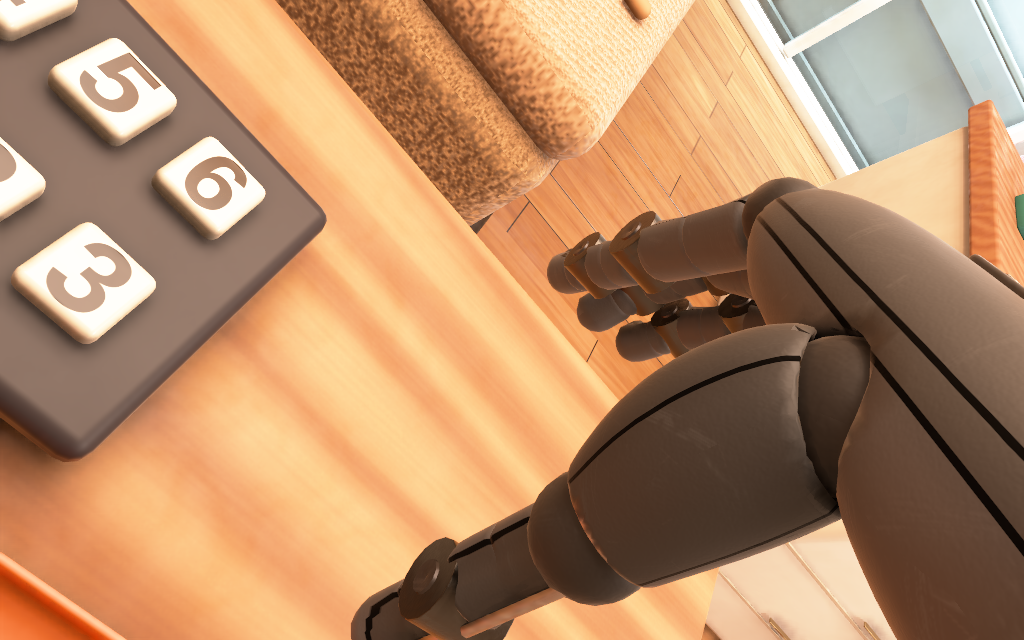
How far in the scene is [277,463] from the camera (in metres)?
0.317

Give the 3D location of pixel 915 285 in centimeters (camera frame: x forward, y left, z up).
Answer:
(7.7, -4.5, 0.4)

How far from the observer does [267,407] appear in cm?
32.1

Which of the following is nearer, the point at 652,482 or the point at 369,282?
the point at 652,482

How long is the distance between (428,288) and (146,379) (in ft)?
0.573

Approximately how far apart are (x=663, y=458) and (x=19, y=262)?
25.3 centimetres

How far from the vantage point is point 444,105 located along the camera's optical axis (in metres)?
0.898

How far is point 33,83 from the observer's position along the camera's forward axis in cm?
26.1

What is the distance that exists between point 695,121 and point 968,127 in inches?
31.33

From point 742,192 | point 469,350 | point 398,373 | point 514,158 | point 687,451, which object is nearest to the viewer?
point 687,451

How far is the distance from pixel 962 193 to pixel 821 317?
197.6 centimetres

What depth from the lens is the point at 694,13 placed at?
8.470 feet

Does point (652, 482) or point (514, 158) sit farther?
point (514, 158)

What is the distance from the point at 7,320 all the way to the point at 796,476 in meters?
0.260

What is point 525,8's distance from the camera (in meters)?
0.847

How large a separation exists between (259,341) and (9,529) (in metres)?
0.120

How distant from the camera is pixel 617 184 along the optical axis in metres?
1.927

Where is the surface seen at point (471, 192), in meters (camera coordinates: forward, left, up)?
(0.978, 0.058, 0.181)

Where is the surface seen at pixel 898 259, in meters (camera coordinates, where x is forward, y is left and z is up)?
(0.082, -0.046, 0.007)

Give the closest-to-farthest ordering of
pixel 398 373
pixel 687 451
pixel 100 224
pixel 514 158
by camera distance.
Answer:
1. pixel 687 451
2. pixel 100 224
3. pixel 398 373
4. pixel 514 158

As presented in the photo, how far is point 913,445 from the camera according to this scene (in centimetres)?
6.4

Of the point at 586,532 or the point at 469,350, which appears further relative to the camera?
the point at 469,350

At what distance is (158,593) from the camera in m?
0.272
